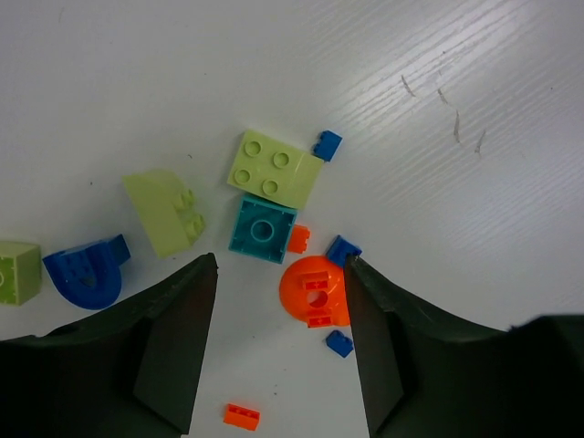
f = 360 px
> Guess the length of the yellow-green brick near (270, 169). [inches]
1.8
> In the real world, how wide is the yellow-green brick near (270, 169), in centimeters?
3.1
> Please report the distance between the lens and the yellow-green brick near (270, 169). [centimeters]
19.4
